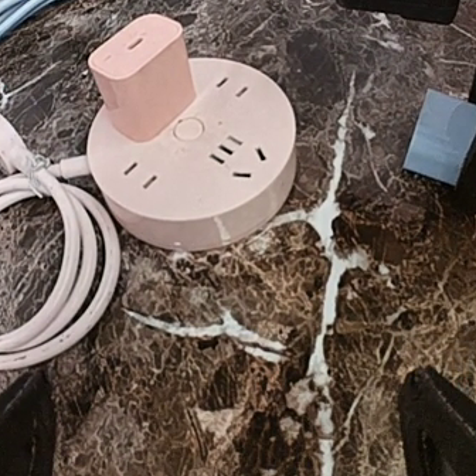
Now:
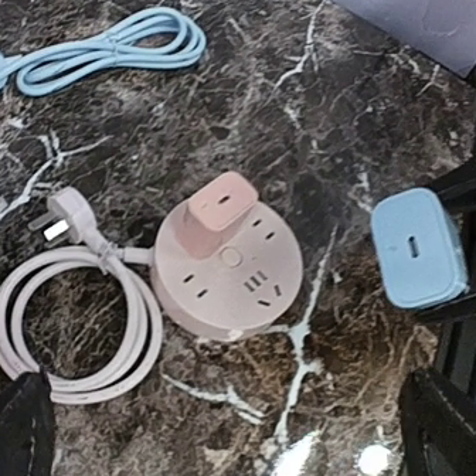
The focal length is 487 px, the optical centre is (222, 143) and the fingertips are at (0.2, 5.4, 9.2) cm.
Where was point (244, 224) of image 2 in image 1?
[203, 86]
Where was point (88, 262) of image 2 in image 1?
[26, 191]
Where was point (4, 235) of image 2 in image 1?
out of view
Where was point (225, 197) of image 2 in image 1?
[137, 41]
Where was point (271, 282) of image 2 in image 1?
[249, 146]
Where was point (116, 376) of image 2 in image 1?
[60, 322]
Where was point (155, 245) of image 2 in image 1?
[88, 143]
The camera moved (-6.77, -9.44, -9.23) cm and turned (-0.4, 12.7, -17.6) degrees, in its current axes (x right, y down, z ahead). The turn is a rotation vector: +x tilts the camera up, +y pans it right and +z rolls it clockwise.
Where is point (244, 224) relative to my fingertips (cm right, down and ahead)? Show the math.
Same point in image 1: (203, 86)
Lens distortion: small
With the camera's turn undone = (203, 86) rotated by (0.4, -12.7, 17.6) degrees = (113, 61)
Disparity in y = 61 - 224 = -163 px
Pixels from centre = 61 - 143 = -82 px
Depth = (focal length * move down - pixels from centre * move ahead) / disparity = (487 * (-9.44) - (-82) * (-9.23)) / (-163) = (-4597.28 - 756.86) / (-163) = -5354.14 / (-163) = 32.8 cm
Right of the camera = (x - centre x) * depth / focal length = (244 - 222) * 32.8 / 487 = 1.5 cm
Down from the camera = (y - centre y) * depth / focal length = (224 - 143) * 32.8 / 487 = 5.5 cm
From the fingertips = (right, down, depth) - fingertips = (1.5, 5.5, 32.8) - (0.2, 5.4, 9.2) = (1.3, 0.1, 23.6) cm
Between the fingers? no
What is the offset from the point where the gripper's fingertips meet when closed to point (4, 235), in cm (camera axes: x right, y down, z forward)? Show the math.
Same point in image 1: out of view, so can't triangulate
Depth by eye ~ 30.7 cm
Right of the camera ~ -14.9 cm
Down from the camera ~ 6.3 cm
From the fingertips = (right, down, depth) - fingertips = (-14.9, 6.3, 30.7) - (0.2, 5.4, 9.2) = (-15.1, 0.9, 21.5) cm
Between the fingers? no
